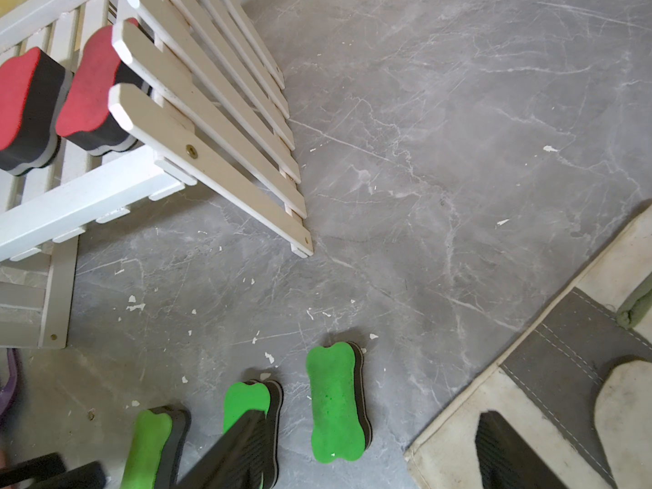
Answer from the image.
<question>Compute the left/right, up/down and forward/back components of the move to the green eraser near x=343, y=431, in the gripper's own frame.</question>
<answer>1.7 centimetres to the left, 10.6 centimetres down and 7.3 centimetres forward.</answer>
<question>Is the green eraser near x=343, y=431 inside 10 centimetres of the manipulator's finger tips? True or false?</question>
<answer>False.</answer>
